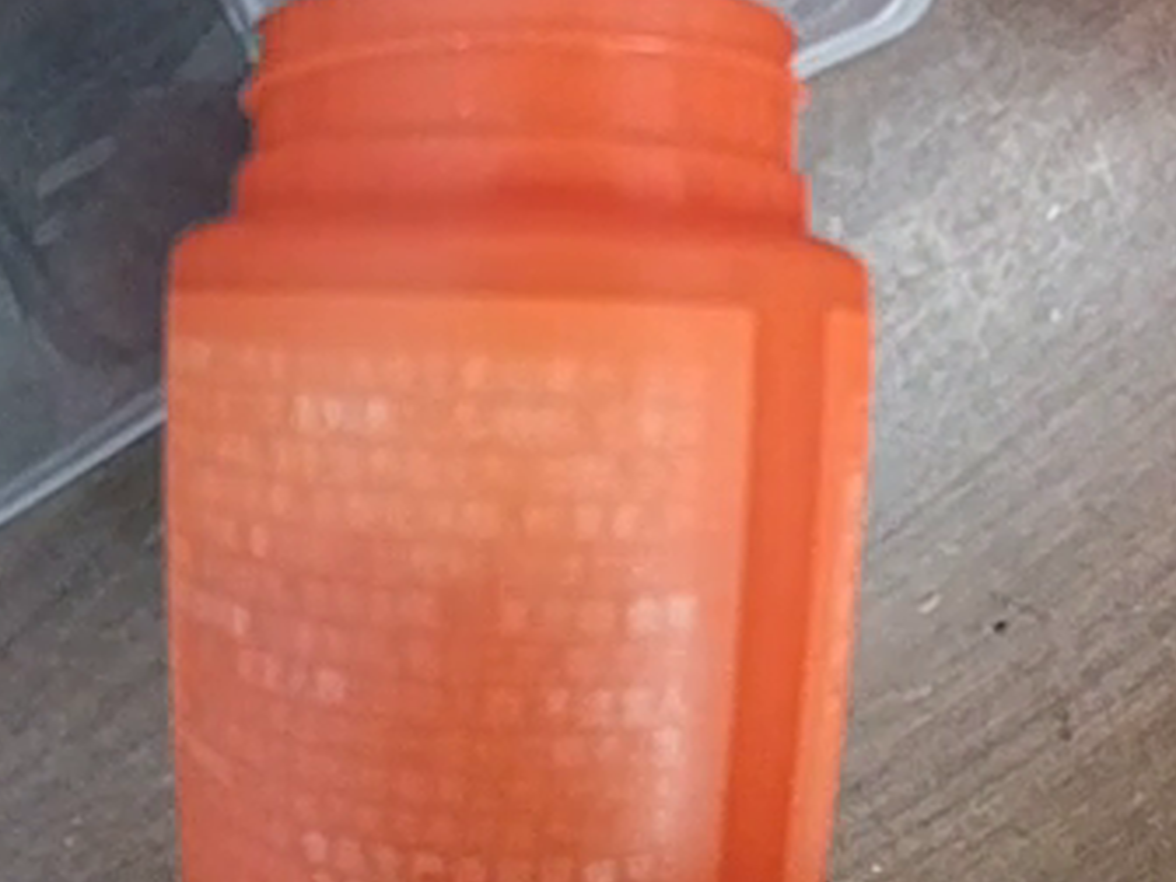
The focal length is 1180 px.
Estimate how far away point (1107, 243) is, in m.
0.147
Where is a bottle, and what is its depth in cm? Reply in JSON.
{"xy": [523, 348], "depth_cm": 6.4}
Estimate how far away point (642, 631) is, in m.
0.065
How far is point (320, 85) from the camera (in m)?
0.075
